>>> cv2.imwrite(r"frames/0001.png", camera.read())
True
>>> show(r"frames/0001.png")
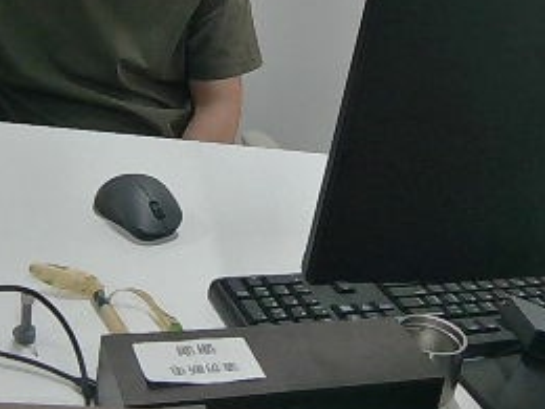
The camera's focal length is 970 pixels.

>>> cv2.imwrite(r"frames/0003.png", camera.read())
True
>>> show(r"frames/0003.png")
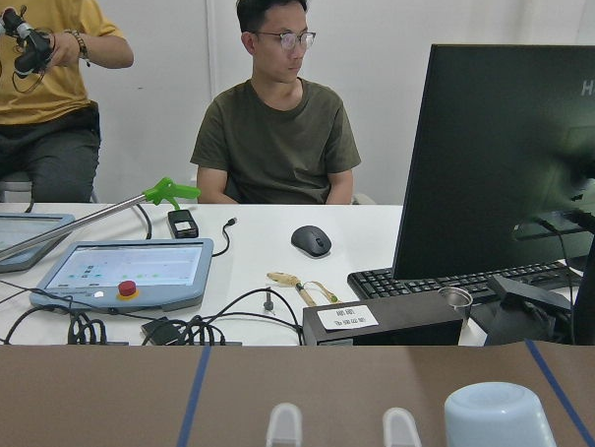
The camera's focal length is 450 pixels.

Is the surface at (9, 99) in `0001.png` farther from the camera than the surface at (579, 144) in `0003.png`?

Yep

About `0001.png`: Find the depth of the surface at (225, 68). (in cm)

~143.5 cm

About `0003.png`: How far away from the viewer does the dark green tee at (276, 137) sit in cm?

~138.3 cm

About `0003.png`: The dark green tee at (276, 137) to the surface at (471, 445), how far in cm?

~119.7 cm

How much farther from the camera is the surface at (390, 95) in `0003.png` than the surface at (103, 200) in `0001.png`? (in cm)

135.2 cm

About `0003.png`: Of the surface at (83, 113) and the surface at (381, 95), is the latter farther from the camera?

Yep

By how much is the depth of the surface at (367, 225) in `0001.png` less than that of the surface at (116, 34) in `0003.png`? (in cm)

85.8 cm

